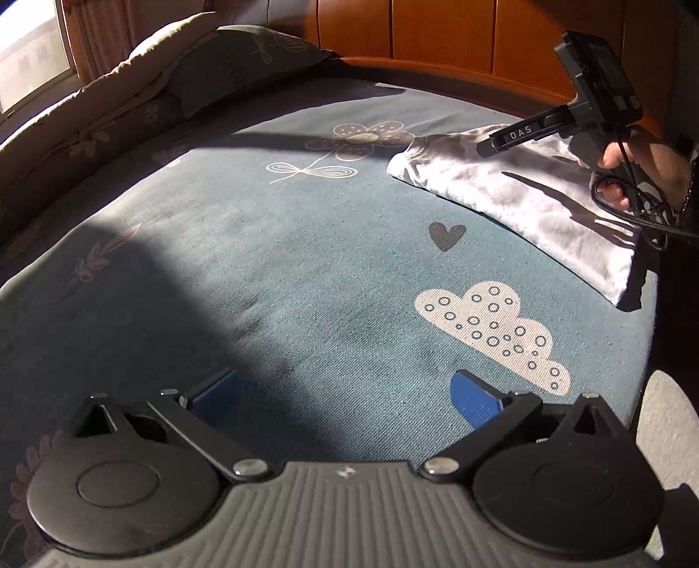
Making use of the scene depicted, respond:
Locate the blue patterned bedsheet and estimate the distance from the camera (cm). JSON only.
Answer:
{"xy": [305, 261], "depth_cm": 28.8}

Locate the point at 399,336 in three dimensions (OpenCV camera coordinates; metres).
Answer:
(0.038, 0.029, 0.234)

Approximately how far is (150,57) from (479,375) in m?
0.962

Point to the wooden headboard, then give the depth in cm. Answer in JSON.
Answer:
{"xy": [437, 31], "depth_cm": 51.8}

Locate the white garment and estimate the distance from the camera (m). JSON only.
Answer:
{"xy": [516, 192], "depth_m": 0.302}

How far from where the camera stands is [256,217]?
0.340 metres

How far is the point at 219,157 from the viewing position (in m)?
0.466

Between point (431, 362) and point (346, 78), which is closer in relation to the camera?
point (431, 362)

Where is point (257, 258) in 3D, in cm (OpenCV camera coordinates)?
(-8.3, -3.5, 29.6)

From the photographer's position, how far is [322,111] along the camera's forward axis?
0.562m

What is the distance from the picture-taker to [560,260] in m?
0.253

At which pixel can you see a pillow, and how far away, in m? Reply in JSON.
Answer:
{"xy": [227, 60], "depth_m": 0.623}

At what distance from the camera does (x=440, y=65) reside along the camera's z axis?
1.860 ft

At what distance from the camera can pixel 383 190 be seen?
35.2 cm

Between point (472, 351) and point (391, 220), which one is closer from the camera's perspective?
point (472, 351)

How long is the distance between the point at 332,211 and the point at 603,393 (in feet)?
0.984

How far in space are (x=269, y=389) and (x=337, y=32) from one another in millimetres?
906

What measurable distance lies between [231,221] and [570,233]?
354 millimetres

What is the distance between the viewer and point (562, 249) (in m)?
0.249

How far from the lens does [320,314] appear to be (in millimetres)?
251

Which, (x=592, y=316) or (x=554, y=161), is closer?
(x=592, y=316)
